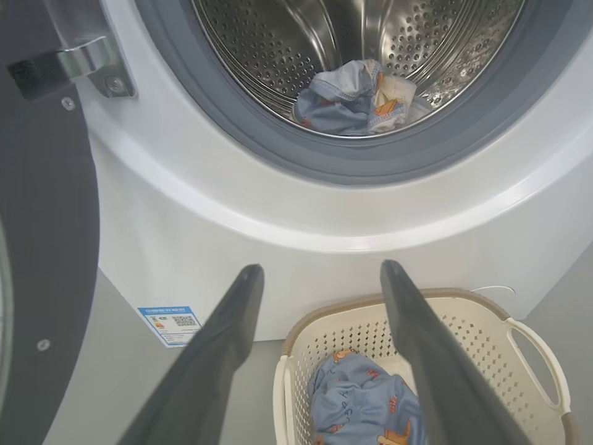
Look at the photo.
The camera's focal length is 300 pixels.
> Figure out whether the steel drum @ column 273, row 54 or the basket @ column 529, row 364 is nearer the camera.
The basket is closer.
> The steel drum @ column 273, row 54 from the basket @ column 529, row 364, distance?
Close to 60.6 cm.
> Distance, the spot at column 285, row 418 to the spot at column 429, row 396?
Around 27.4 cm.
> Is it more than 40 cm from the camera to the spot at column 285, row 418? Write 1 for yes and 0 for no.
0
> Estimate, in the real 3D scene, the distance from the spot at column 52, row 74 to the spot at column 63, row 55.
roughly 1.4 cm
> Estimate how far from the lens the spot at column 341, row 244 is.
Maybe 33.0 cm.
